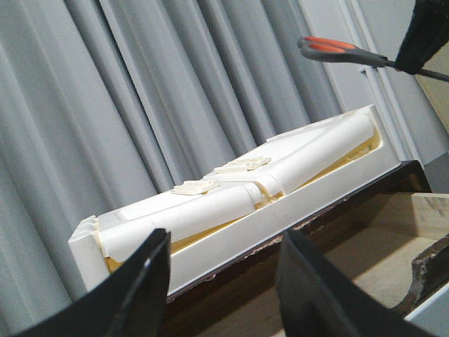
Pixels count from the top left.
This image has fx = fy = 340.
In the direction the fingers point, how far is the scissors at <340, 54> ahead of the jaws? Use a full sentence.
The scissors at <340, 54> lies ahead of the gripper tips, along the gripper axis, by 29.8cm.

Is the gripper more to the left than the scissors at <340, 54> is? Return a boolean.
True

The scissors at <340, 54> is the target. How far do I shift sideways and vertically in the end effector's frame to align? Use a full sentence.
To line the gripper up with the scissors at <340, 54> in its own frame, it should move 13.2cm to the right and 4.1cm up.

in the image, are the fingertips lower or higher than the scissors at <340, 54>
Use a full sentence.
In the image, the fingertips appear lower than the scissors at <340, 54>.

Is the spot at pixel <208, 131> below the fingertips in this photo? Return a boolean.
False.

